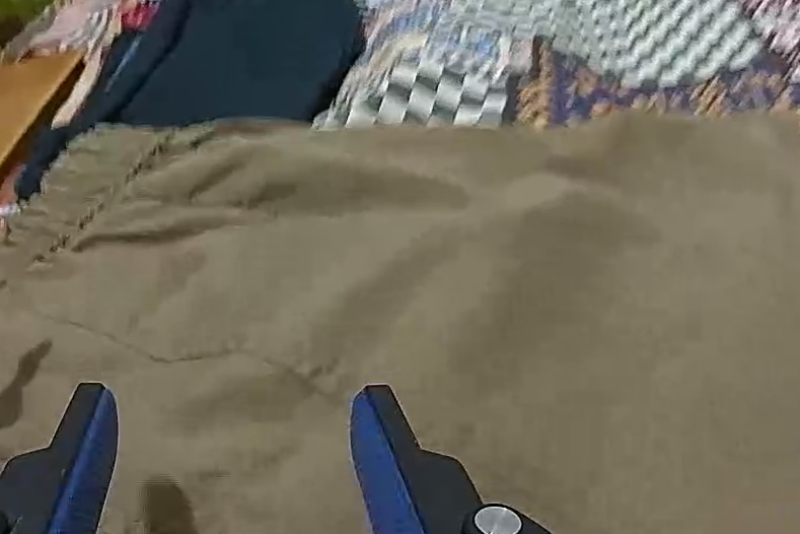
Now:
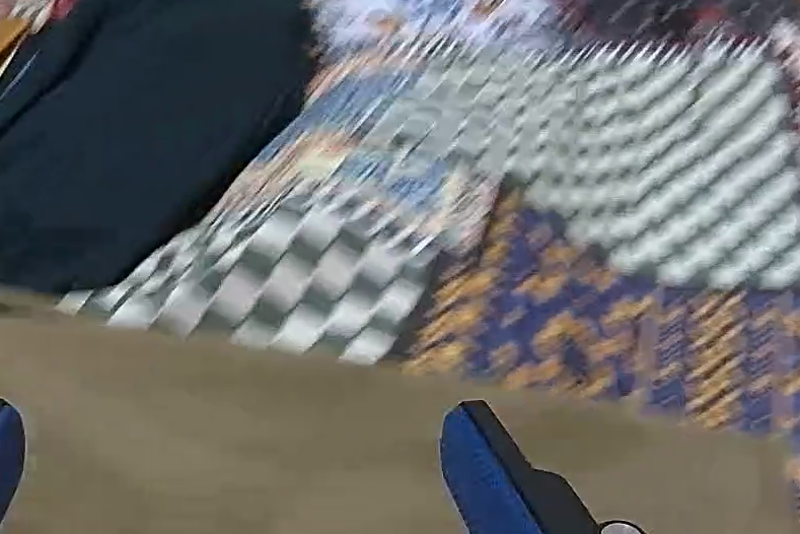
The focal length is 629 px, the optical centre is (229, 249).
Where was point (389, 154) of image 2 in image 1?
[456, 32]
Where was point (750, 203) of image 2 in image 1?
[708, 28]
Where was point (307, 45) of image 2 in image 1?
[353, 8]
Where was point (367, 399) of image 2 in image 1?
[506, 128]
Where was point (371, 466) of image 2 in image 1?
[526, 151]
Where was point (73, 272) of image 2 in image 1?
hidden
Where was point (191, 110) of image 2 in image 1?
[287, 51]
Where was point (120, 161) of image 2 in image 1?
[245, 91]
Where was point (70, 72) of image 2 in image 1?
[175, 45]
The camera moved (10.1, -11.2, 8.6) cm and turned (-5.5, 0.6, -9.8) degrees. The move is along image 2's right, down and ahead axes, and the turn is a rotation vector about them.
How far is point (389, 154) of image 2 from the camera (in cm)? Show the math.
In image 1: (456, 32)
Lens distortion: too large to triangulate
Estimated depth ≈ 29.2 cm
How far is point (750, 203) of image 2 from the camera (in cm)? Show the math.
In image 1: (708, 28)
Lens distortion: too large to triangulate
Estimated depth ≈ 25.9 cm
